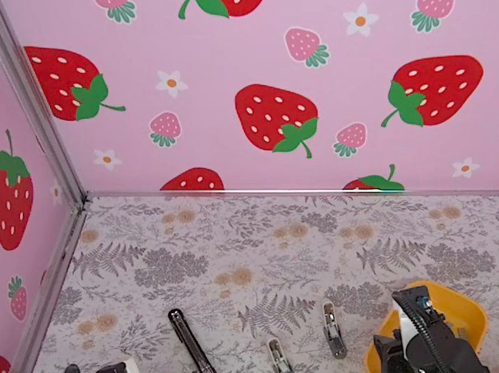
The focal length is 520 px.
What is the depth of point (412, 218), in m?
1.199
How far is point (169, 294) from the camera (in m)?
1.068
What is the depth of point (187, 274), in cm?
109.5
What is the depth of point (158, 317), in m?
1.032
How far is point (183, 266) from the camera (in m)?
1.110
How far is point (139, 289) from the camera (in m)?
1.069
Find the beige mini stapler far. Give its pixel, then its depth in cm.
(332, 331), 98.7 cm
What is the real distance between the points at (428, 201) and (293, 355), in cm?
51.6
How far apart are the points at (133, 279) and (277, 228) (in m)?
0.328
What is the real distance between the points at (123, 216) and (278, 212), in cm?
35.6
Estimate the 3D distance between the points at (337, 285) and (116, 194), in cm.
58.0
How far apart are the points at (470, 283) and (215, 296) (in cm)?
52.4
